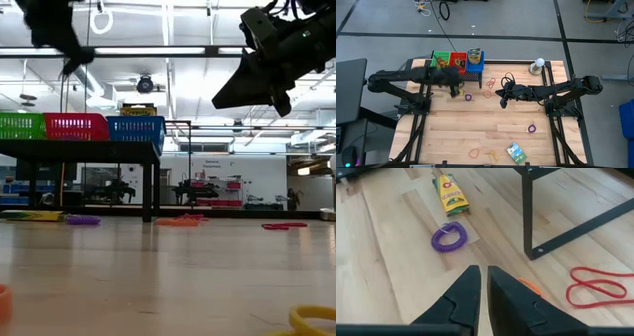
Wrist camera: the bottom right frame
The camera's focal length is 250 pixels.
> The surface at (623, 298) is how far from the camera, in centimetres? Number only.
28
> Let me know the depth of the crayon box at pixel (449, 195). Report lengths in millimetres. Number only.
393
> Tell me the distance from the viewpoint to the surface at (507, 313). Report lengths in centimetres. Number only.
7
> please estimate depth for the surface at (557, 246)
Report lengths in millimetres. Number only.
326
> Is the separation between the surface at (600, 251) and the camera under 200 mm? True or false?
False
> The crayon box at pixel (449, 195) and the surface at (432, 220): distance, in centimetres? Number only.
5
